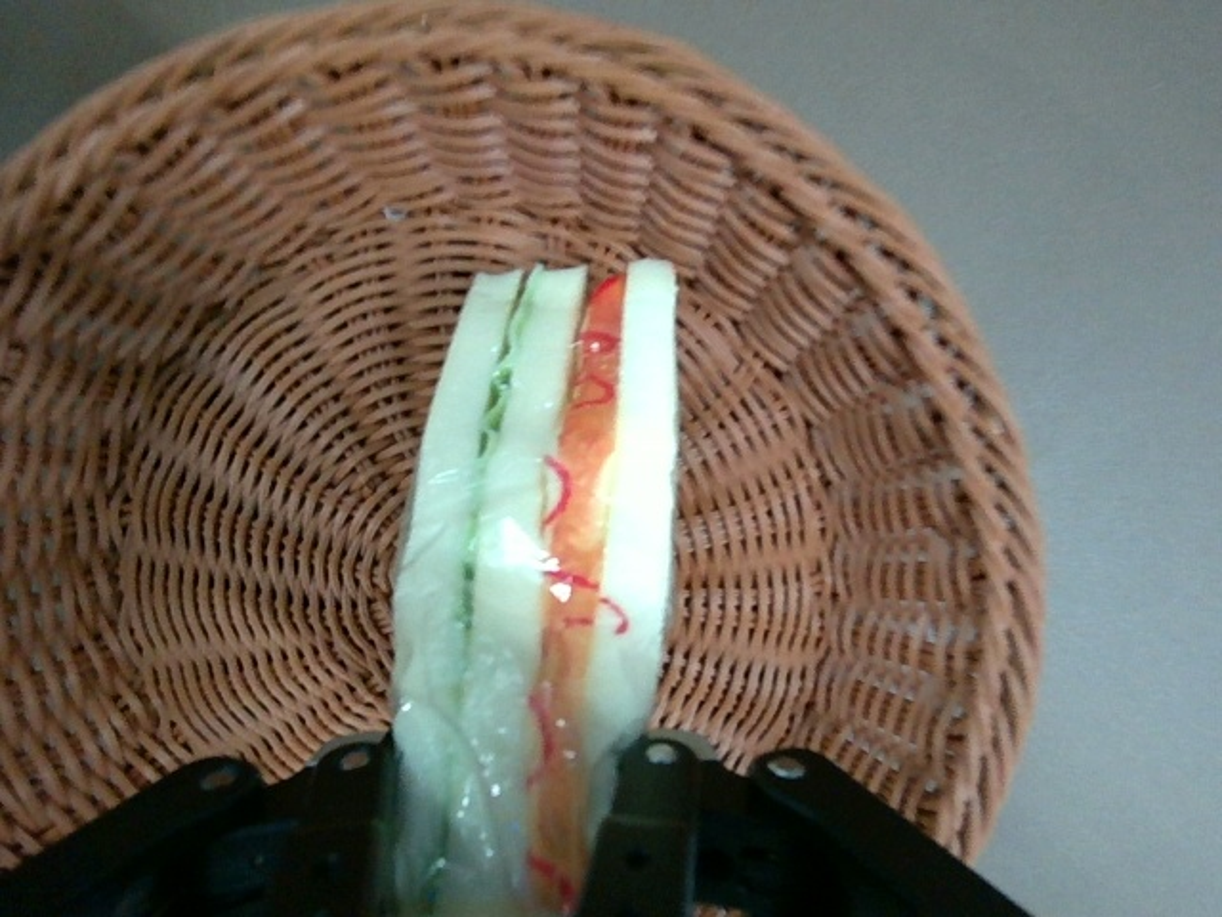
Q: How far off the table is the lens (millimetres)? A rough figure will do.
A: Roughly 230 millimeters
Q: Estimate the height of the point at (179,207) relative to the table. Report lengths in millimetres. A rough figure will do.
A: Roughly 40 millimeters
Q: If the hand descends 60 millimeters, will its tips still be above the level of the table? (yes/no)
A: Yes
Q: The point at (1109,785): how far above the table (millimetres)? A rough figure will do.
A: Roughly 0 millimeters
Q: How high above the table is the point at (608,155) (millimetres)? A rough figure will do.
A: Roughly 43 millimeters
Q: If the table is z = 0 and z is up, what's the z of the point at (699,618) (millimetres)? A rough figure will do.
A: Roughly 17 millimeters
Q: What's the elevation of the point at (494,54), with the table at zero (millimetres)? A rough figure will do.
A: Roughly 59 millimeters
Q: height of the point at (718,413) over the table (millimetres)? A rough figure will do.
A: Roughly 18 millimeters
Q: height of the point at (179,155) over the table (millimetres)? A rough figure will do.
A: Roughly 48 millimeters
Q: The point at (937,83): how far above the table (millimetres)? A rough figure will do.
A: Roughly 0 millimeters
